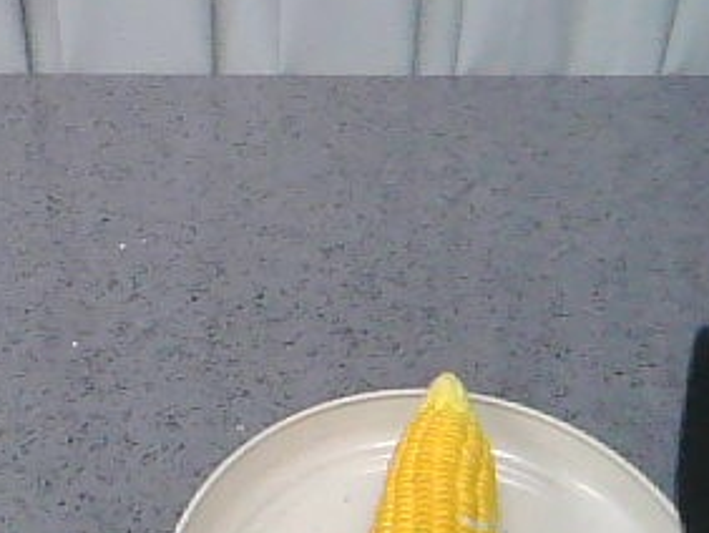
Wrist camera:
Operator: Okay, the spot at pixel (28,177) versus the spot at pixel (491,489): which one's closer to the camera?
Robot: the spot at pixel (491,489)
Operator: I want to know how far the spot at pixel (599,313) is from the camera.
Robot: roughly 0.611 metres
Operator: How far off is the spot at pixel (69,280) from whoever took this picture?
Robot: roughly 0.626 metres
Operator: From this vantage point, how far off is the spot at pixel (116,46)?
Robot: roughly 0.778 metres
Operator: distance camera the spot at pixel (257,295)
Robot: roughly 0.618 metres
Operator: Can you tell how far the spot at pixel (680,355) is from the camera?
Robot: roughly 0.588 metres
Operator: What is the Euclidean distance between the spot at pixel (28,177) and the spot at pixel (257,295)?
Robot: roughly 0.169 metres
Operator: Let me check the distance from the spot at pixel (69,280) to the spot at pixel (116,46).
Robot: roughly 0.210 metres
